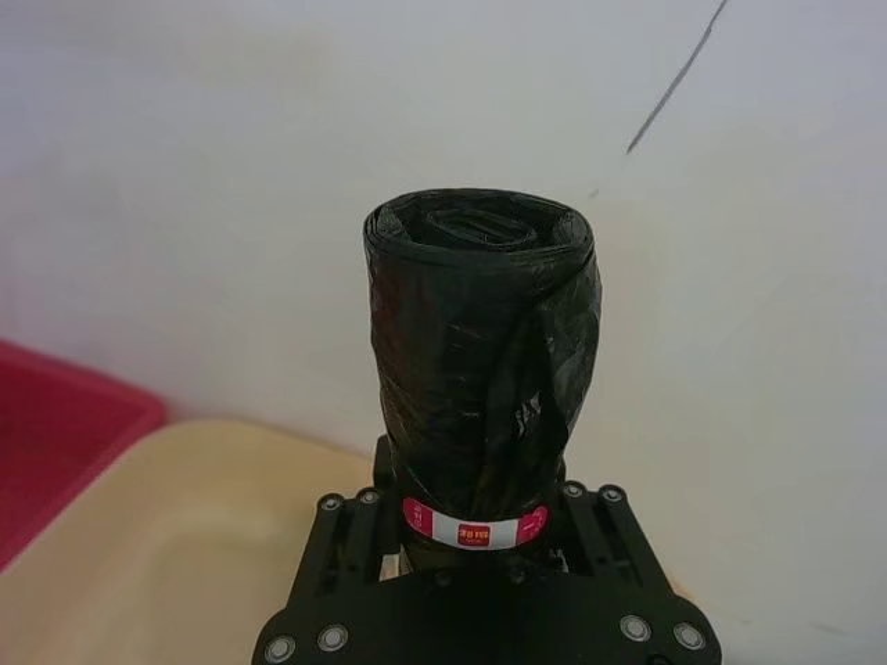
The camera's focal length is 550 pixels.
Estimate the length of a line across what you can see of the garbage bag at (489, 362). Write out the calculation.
Real size ≈ 8.1 cm
Endpoints: (477, 190), (501, 518)
Apparent size = √((501 - 477)² + (518 - 190)²) = 329 px
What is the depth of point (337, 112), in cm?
26.7
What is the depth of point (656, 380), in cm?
30.9
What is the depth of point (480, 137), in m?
0.262
